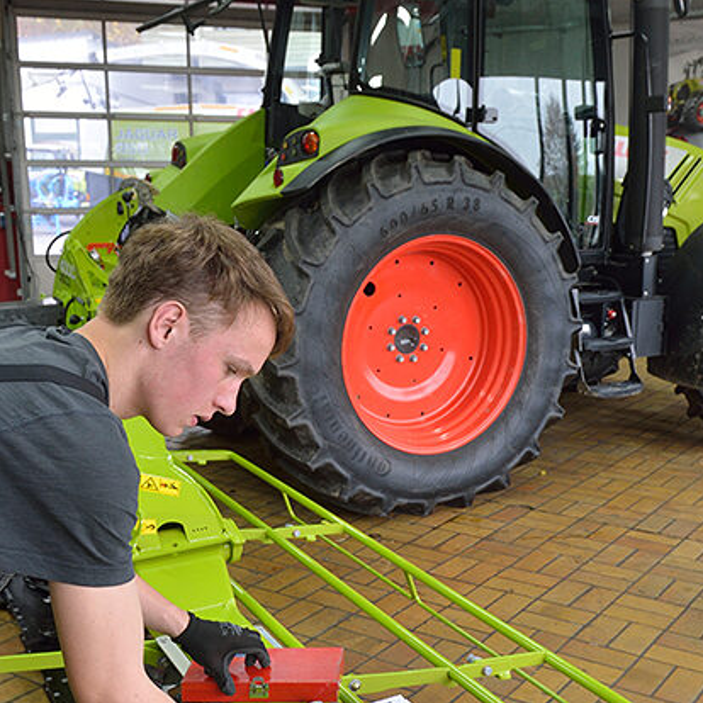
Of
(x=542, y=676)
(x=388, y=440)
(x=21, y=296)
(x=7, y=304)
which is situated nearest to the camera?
(x=542, y=676)

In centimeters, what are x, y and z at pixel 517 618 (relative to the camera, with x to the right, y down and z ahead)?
(54, 87, 307)

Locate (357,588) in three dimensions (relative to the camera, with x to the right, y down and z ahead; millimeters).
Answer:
(21, 830, 3318)

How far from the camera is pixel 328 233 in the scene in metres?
3.63

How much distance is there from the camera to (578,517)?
3999 mm

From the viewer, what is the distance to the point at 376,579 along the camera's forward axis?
3.40 meters

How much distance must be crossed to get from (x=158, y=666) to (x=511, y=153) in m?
2.75

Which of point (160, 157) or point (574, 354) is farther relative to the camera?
point (160, 157)

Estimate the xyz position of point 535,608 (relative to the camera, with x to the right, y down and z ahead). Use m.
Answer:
(0.62, 0.86, 3.15)

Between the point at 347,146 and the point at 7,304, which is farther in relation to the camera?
the point at 7,304

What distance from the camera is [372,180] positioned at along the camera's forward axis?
3.70 meters

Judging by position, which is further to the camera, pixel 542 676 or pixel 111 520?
pixel 542 676

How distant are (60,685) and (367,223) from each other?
1958mm

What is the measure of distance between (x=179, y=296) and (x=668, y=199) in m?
4.53

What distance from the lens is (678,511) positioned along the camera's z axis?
4.06 m

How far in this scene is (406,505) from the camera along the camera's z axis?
3915mm

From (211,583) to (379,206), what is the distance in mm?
1624

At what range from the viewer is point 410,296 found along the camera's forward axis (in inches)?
160

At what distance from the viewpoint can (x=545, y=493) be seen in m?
4.30

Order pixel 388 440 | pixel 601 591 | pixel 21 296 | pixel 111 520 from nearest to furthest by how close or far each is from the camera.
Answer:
pixel 111 520 < pixel 601 591 < pixel 388 440 < pixel 21 296

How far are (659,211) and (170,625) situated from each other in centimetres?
339

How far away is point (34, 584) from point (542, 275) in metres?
2.38

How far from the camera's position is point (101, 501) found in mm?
1271
